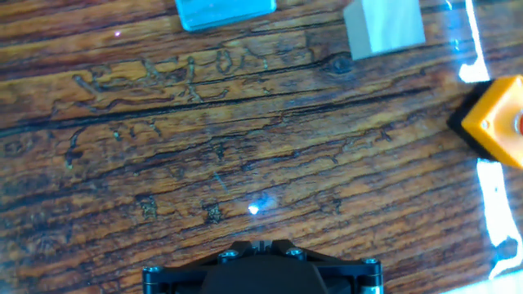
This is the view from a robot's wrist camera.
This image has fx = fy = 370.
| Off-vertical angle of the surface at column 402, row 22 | 89 deg |
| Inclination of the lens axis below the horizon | 82 deg |
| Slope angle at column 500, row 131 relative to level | 3 deg |
